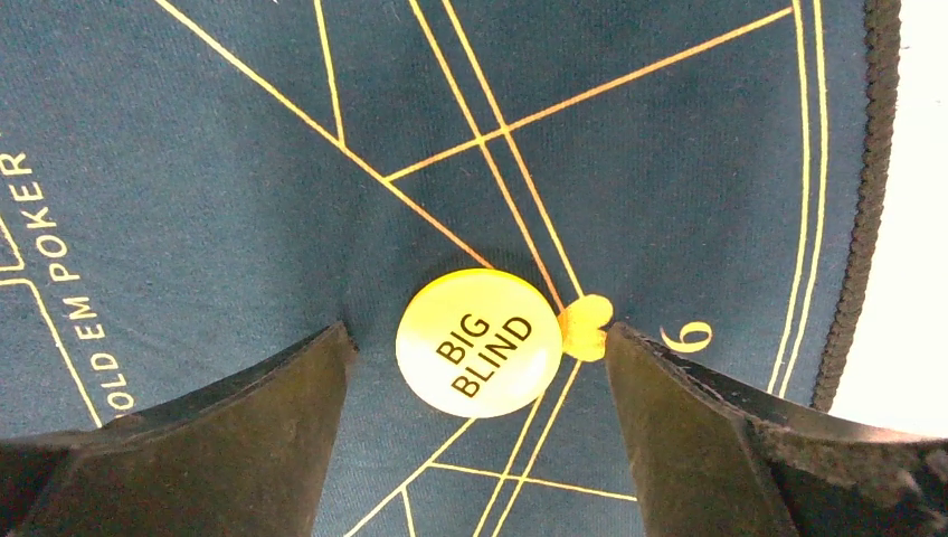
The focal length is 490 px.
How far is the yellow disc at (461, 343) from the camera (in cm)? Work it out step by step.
Actual size ≈ 5.0 cm
Edges: (396, 343), (561, 343)
Size in pixels = 561 - 396 = 165 px
Distance from the camera = focal length × actual size / size in pixels = 490 × 5.0 / 165 = 14.8 cm
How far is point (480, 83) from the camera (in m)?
0.122
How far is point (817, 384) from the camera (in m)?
0.161
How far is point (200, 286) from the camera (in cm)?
14.2
